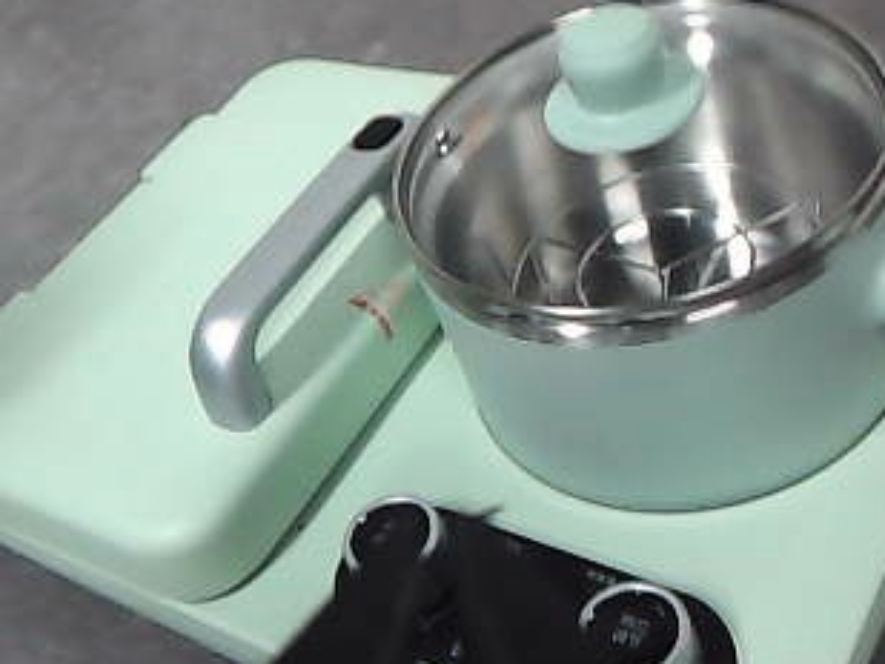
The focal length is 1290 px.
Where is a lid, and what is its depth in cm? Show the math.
Location: (651, 167)
Opposite edges: (595, 6), (701, 315)
Size in the image = sqrt((701 - 595)^2 + (315 - 6)^2) = 327 px
Real size ≈ 9.8 cm
Depth = focal length * real size / size in the image = 1290 * 9.8 / 327 = 38.7 cm
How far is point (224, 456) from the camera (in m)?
0.438
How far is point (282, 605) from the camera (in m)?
0.424
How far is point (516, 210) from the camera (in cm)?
42.0
